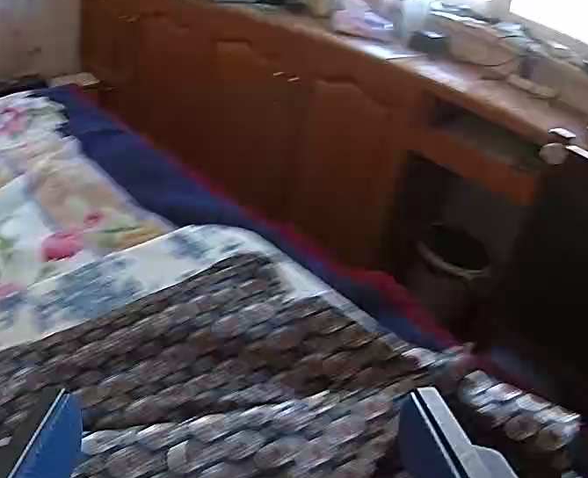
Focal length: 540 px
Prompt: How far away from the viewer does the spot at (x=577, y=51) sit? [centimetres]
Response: 138.6

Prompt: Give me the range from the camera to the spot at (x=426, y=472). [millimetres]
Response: 94

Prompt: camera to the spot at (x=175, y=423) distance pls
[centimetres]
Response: 26.2

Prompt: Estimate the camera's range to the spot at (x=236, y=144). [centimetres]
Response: 169.0

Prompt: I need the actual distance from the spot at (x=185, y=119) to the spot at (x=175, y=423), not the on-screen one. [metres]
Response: 1.640

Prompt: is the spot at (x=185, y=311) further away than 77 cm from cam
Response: no

